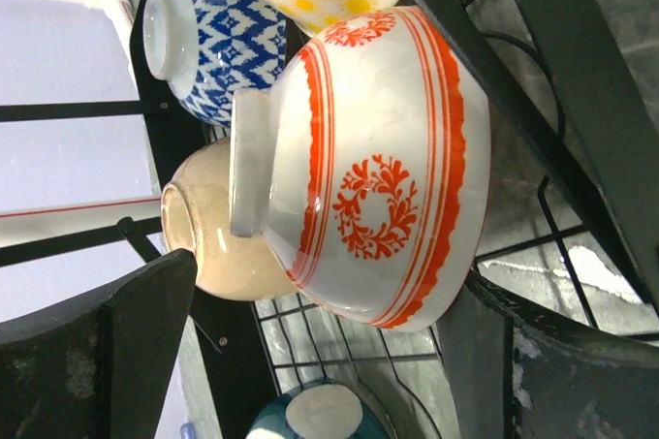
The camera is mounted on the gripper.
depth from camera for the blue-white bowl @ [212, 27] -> roughly 9.0 inches
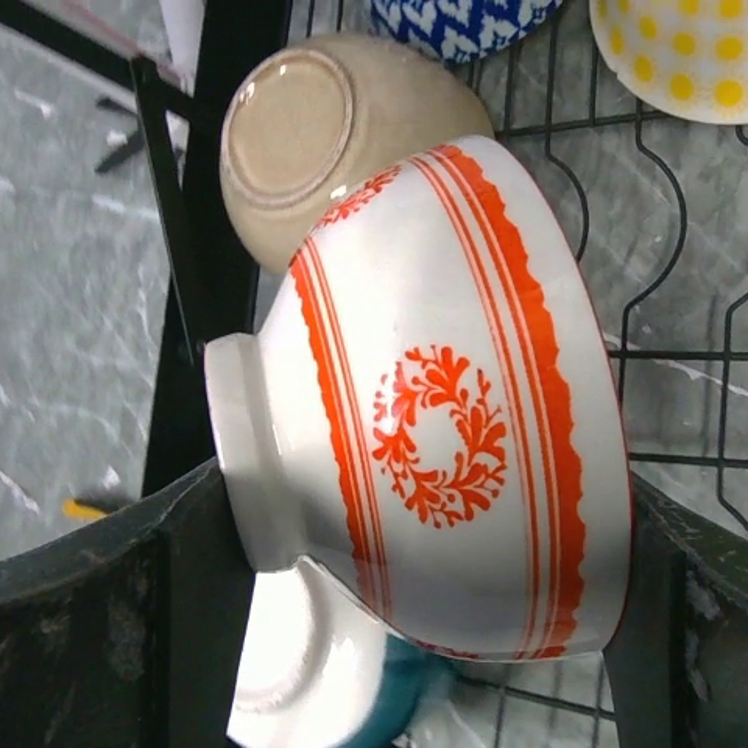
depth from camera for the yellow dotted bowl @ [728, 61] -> roughly 8.4 inches
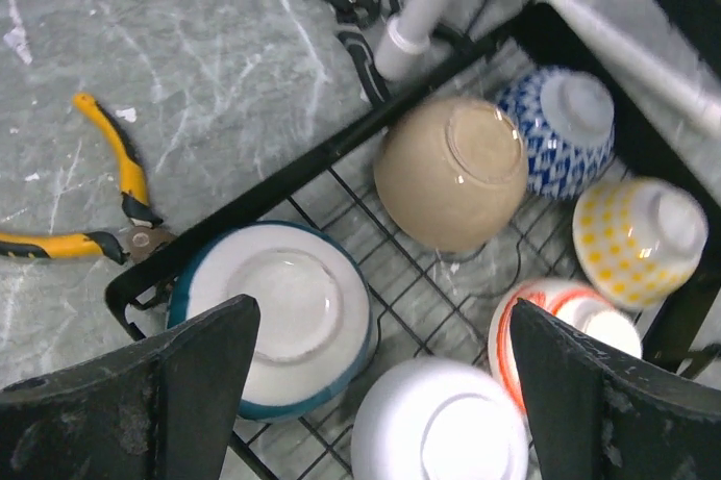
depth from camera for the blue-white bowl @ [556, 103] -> roughly 13.8 inches
